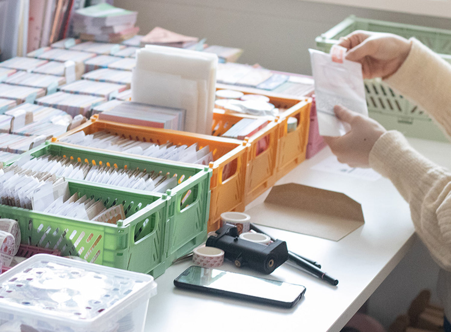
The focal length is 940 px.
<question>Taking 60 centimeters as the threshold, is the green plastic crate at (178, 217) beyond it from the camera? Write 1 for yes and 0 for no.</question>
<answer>1</answer>
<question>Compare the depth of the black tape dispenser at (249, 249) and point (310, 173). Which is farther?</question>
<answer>Point (310, 173) sits farther back.</answer>
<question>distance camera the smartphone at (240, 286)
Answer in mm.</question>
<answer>1067 millimeters or so.</answer>
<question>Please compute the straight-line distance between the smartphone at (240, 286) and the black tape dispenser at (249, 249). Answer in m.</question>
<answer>~0.063 meters</answer>
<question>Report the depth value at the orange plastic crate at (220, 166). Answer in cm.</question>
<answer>Around 119.8 centimeters.</answer>
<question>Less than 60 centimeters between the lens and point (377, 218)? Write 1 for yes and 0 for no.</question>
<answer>0</answer>
